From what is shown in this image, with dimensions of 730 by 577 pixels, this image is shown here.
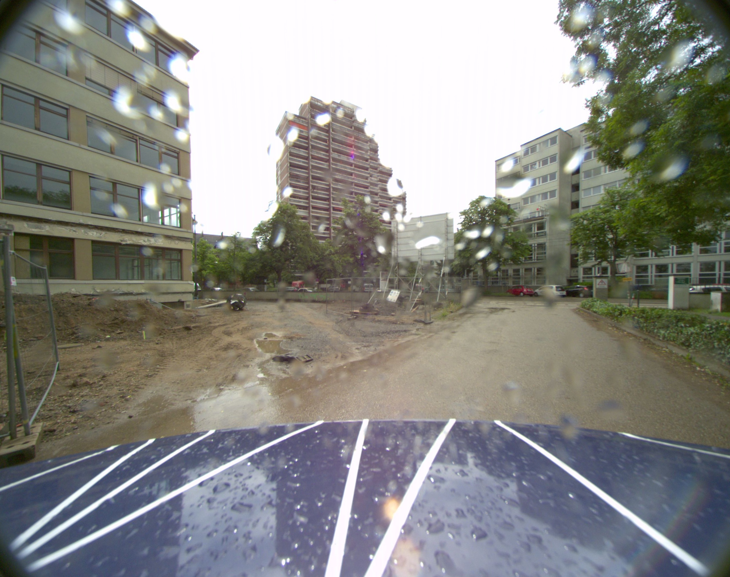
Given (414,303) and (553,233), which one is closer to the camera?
(414,303)

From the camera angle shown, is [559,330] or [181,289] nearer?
[559,330]

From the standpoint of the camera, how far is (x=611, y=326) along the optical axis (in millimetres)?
8948

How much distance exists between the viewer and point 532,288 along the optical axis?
33.2 m

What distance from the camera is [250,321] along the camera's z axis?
12752 millimetres

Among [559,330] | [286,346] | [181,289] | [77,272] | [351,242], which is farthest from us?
[351,242]

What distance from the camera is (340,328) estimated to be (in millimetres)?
10725

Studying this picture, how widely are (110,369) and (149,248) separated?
59.1 ft

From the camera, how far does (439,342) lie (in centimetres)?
761

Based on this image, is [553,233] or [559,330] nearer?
[559,330]

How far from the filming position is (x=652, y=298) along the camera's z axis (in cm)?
2618

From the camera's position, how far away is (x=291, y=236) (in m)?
32.8

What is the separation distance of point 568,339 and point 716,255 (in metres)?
43.8

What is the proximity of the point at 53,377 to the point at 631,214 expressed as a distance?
45.6ft

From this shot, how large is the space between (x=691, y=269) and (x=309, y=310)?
47.9 meters

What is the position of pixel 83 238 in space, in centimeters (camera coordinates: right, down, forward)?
(-1765, -332, 1600)

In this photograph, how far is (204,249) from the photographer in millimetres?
43557

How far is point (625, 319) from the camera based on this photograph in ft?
26.7

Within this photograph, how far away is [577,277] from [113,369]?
173 ft

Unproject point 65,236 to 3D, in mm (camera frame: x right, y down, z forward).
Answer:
(-18055, -3282, 15377)

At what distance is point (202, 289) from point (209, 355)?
45742 millimetres

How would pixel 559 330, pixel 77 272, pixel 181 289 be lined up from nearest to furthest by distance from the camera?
pixel 559 330 < pixel 77 272 < pixel 181 289

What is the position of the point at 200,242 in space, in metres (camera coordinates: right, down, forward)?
(-29.10, -8.45, 44.91)
